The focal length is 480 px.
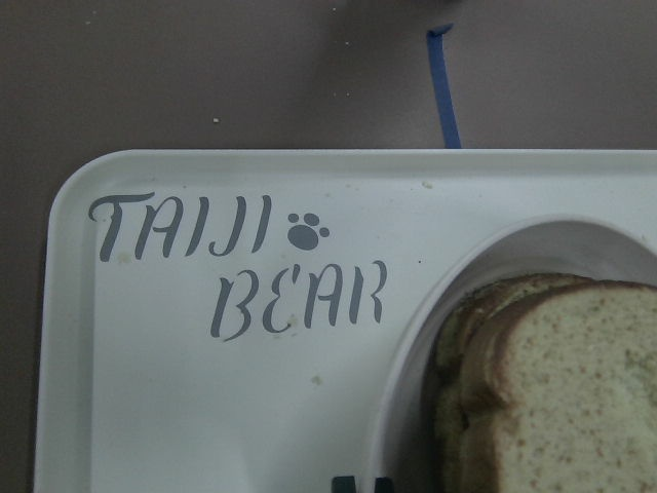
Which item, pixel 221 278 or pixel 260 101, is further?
pixel 260 101

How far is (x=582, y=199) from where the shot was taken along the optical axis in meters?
0.28

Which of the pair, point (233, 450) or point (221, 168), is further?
point (221, 168)

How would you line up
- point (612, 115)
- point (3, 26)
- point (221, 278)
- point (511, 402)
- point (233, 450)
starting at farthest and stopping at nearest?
point (612, 115) > point (3, 26) > point (221, 278) > point (233, 450) > point (511, 402)

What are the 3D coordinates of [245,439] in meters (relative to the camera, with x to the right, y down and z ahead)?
(-0.034, 0.077, 0.194)

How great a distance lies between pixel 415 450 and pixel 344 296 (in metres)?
0.08

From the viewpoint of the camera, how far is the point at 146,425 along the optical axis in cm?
18.7

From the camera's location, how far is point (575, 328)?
14.5cm

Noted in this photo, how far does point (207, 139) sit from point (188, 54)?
5.2 centimetres

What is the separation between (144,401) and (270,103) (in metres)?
0.16

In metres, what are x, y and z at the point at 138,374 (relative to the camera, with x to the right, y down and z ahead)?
(-0.077, 0.051, 0.193)

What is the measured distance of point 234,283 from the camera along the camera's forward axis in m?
0.21

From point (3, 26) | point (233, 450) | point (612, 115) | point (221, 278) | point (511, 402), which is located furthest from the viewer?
point (612, 115)

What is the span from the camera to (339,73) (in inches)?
10.68

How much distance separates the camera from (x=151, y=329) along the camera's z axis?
7.89 inches

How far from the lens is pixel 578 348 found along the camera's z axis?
14.3 cm

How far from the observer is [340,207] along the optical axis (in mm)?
240

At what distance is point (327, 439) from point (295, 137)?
0.15 m

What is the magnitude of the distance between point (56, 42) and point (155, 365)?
0.561 feet

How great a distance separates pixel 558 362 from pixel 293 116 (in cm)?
17.7

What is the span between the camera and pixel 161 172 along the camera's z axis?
0.22 meters

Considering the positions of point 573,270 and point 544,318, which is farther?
point 573,270

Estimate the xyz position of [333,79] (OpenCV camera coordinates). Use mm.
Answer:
(2, -95, 269)
